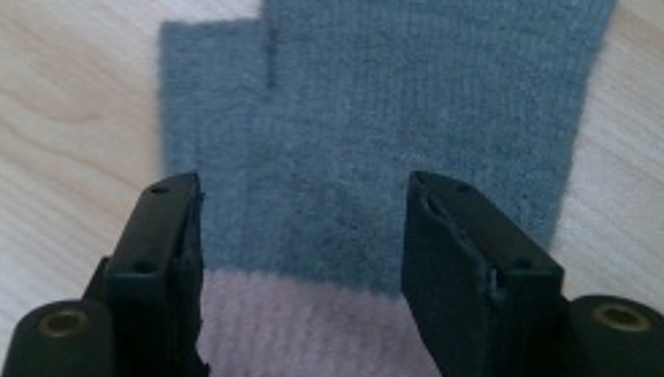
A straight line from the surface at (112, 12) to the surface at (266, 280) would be 8.6 cm long.
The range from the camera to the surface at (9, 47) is 15.4 cm.
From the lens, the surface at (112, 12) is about 15.8 cm away.
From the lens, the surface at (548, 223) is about 16.0 cm away.
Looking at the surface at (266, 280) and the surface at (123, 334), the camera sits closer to the surface at (123, 334).
